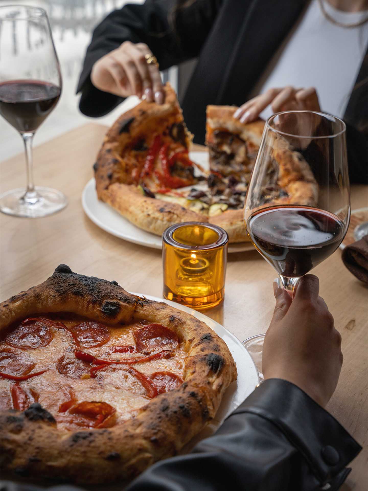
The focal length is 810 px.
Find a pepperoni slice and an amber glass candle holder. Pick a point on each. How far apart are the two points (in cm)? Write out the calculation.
Pepperoni slice: pixel (31, 334), depth: about 74.6 cm
Amber glass candle holder: pixel (195, 264), depth: about 86.7 cm
Gap across the image: about 16.4 cm
Depth gap = 86.7 - 74.6 = 12.1 cm
Straight-line distance = sqrt(gap across the image^2 + depth gap^2) = sqrt(16.4^2 + 12.1^2) = 20.4 cm
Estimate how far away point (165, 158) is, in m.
1.21
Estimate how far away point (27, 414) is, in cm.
64.5
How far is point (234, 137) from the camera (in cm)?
125.5
